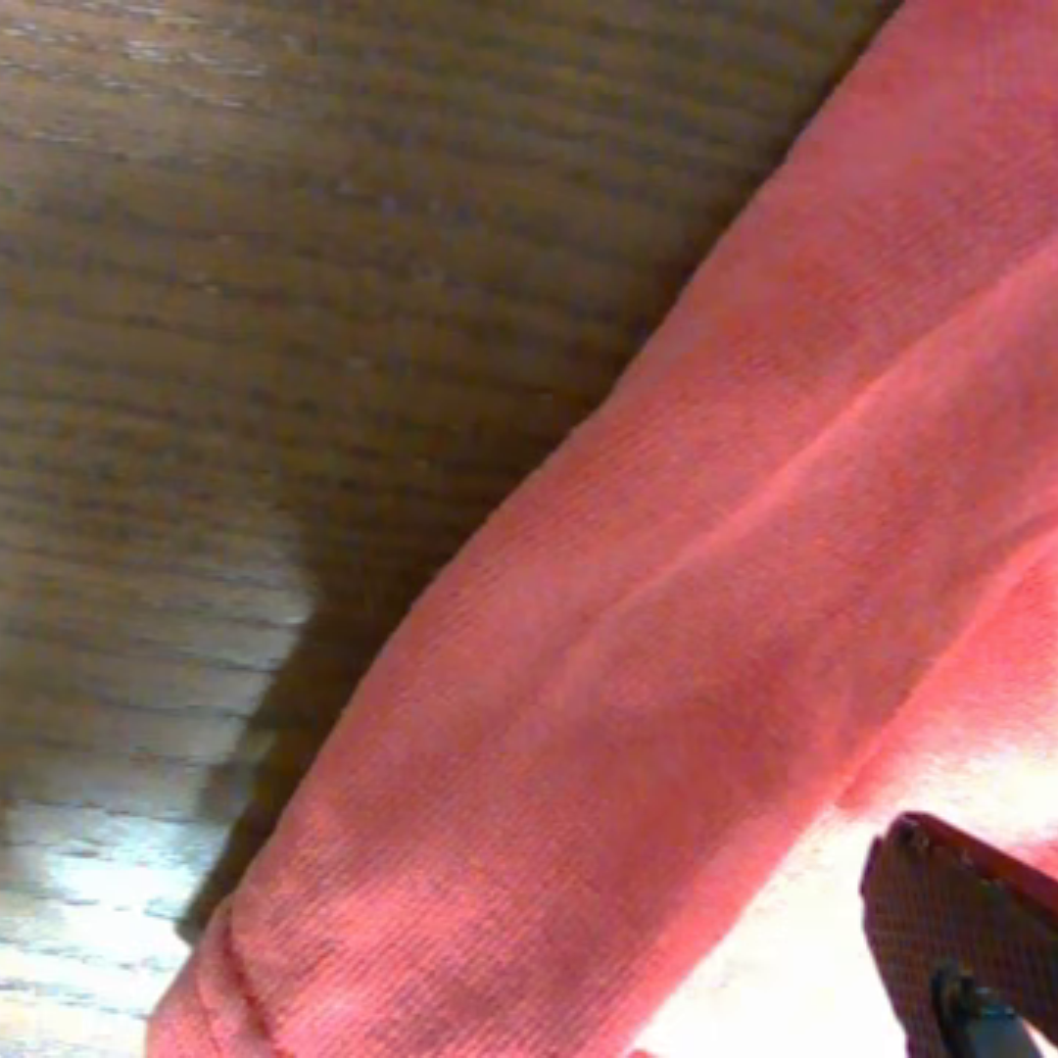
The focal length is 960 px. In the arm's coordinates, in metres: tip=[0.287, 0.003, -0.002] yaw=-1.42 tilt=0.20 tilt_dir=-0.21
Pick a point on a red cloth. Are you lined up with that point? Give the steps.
Red cloth: pixel (853, 592)
Spot straight below the gripper: (409, 868)
Offset right in the picture ≈ 0.045 m
Offset up in the picture ≈ 0.027 m
Picture right, in the arm's axes = (cos(yaw), sin(yaw)) = (cos(-1.42), sin(-1.42)) = (0.150, -0.989)
Picture up, in the arm's axes = (-sin(yaw), cos(yaw)) = (0.989, 0.150)
Move = offset right × picture right + offset up × picture up = 0.045 × (0.150, -0.989) + 0.027 × (0.989, 0.150) = (0.033, -0.040) m
New position = tip + move = (0.287, 0.003) + (0.033, -0.040) = (0.320, -0.037) m
Distance to move = √(0.033² + (-0.040)²) = 0.052 m
Lined up (within 0.02 m)? 0.052 ≥ 0.02, so no
